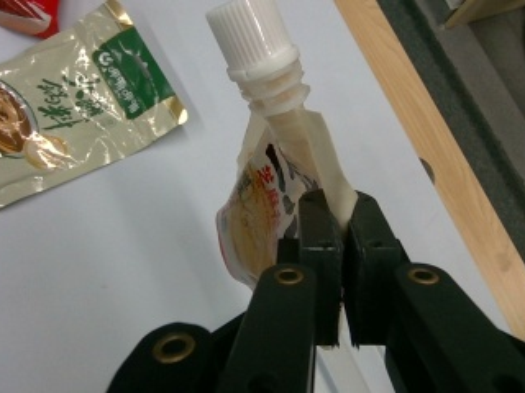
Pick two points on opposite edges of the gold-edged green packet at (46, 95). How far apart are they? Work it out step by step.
Actual size ≈ 11.5 cm
Edges: (24, 52), (85, 172)
Size in pixels = √((85 − 24)² + (172 − 52)²) = 135 px
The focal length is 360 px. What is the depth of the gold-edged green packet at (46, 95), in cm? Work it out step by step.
Distance = focal length × actual size / size in pixels = 360 × 11.5 / 135 = 30.7 cm
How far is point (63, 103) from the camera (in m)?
0.304
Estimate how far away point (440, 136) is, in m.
0.470
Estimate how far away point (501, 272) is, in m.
0.443
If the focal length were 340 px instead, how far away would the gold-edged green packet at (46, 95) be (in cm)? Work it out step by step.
Distance = focal length × actual size / size in pixels = 340 × 11.5 / 135 = 29.0 cm
